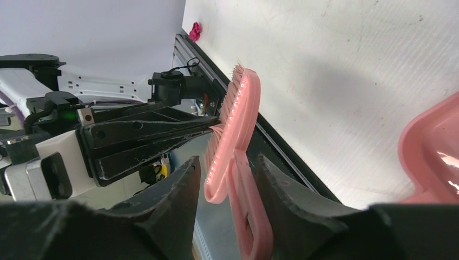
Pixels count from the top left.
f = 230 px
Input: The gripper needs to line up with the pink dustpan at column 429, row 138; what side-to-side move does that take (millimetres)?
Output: right 188
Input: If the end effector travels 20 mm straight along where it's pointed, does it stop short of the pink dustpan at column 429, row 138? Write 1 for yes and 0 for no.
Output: 1
